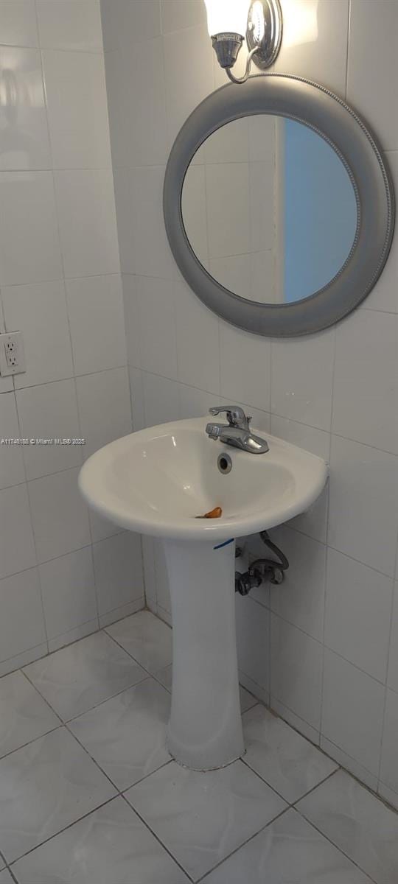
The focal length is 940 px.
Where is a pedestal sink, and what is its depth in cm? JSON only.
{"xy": [200, 555], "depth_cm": 227.0}
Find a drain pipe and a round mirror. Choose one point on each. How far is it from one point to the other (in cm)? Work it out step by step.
Drain pipe: at (262, 569), depth ≈ 250.1 cm
Round mirror: at (278, 206), depth ≈ 219.1 cm
Gap in the image plane ≈ 88.7 cm
Depth gap = 250.1 − 219.1 = 31.0 cm
Straight-line distance = √(gap in the image plane² + depth gap²) = √(88.7² + 31.0²) = 94.0 cm
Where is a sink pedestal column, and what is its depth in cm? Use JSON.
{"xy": [203, 656], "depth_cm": 240.1}
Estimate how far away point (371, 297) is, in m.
2.04
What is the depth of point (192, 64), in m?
2.32
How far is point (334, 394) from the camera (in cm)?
218.7
